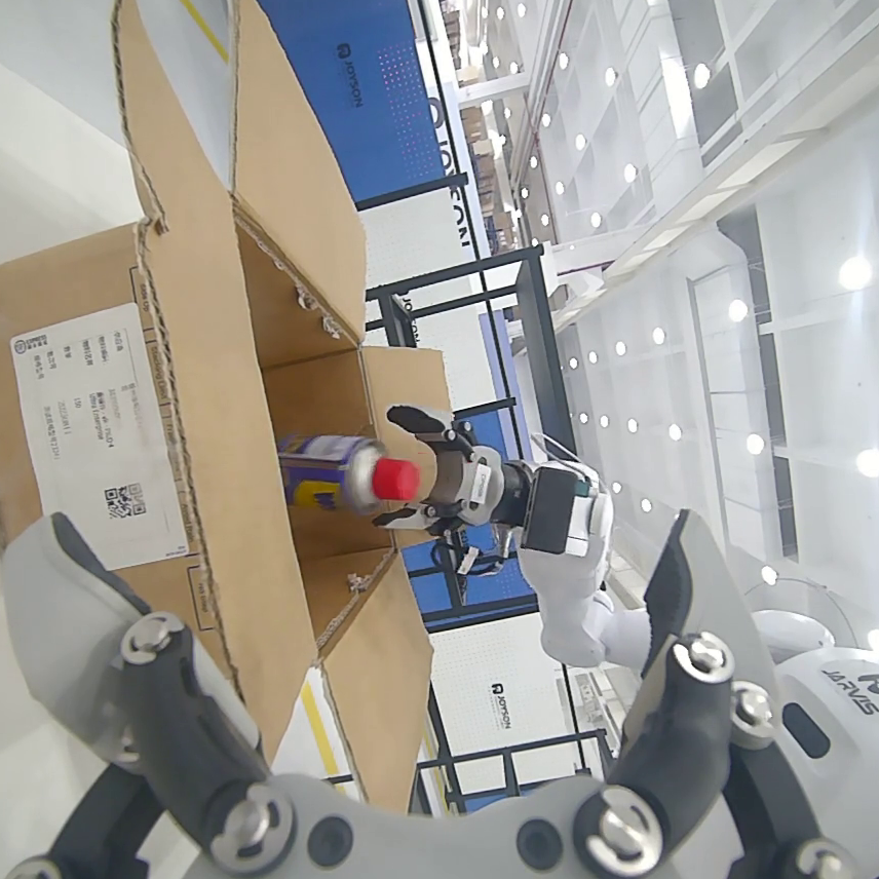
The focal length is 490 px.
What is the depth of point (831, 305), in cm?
406.2
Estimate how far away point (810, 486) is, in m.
4.604
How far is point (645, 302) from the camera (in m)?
5.985
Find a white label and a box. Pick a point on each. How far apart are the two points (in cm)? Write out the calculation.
White label: pixel (90, 413), depth ≈ 24.2 cm
Box: pixel (141, 368), depth ≈ 24.0 cm
Gap across the image ≈ 3.5 cm
Depth gap = 24.2 − 24.0 = 0.2 cm
Distance = √(gap across the image² + depth gap²) = √(3.5² + 0.2²) = 3.5 cm
